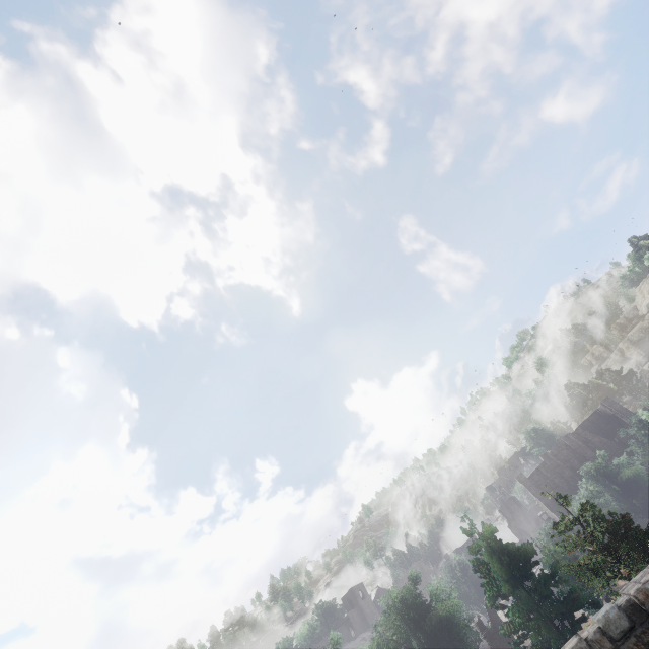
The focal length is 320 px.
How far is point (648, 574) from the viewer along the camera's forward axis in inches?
316

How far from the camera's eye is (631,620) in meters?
7.75

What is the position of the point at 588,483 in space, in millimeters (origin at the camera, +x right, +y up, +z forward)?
(33122, -19899, 40688)

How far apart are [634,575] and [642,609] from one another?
20.9 ft

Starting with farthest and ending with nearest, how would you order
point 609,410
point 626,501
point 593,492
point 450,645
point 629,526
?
point 609,410 → point 593,492 → point 626,501 → point 450,645 → point 629,526

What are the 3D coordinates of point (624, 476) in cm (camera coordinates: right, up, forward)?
(3544, -1793, 3838)

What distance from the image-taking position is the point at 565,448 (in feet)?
161

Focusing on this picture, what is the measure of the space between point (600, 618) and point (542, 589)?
16.1 metres

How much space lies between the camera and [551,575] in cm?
1952

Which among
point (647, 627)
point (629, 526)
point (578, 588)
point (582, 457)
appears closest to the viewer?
point (647, 627)

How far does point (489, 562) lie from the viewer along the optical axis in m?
21.8

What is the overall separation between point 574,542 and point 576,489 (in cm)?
4390

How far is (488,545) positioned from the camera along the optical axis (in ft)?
72.4

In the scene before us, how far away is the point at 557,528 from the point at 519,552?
7.01 metres

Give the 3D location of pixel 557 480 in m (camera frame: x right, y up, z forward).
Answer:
(34.38, -23.00, 47.94)

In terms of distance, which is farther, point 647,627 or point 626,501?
point 626,501

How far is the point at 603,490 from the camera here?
122 feet

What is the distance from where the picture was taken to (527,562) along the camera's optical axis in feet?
66.9

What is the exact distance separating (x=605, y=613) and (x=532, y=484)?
5040 cm

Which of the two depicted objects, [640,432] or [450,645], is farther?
[640,432]

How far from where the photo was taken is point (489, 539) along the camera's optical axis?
72.4 feet

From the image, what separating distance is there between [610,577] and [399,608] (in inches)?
1076

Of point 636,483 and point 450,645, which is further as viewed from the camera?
point 636,483
